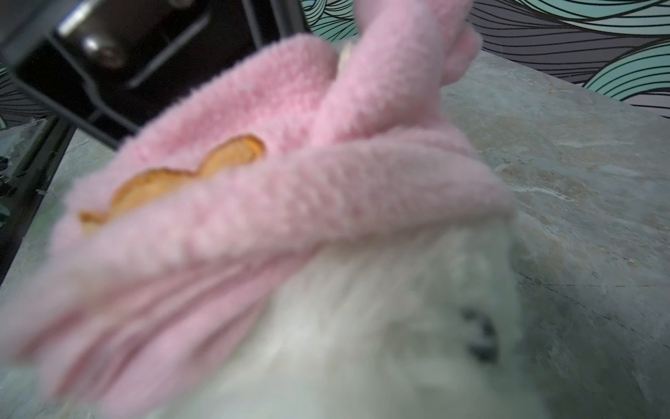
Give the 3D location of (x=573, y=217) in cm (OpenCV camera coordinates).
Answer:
(20.3, 0.9, 20.9)

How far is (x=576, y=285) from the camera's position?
174 millimetres

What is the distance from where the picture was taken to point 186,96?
0.06 metres

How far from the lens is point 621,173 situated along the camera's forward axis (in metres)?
0.23

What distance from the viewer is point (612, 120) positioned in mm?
284

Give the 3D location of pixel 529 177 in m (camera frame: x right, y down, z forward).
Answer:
(0.188, -0.027, 0.241)

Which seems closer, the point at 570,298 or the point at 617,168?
the point at 570,298

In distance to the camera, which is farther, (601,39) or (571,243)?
(601,39)

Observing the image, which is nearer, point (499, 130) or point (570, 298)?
point (570, 298)

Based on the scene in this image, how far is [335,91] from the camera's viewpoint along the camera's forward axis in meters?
0.05

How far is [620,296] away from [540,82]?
1.028 ft

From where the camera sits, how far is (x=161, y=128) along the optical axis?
52 mm

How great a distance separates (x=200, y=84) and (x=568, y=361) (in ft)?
0.76

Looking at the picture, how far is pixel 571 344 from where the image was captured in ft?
0.50

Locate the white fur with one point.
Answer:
(362, 327)

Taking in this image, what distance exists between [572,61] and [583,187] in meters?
0.27

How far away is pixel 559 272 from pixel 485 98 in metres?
0.25

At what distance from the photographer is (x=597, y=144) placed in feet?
0.86
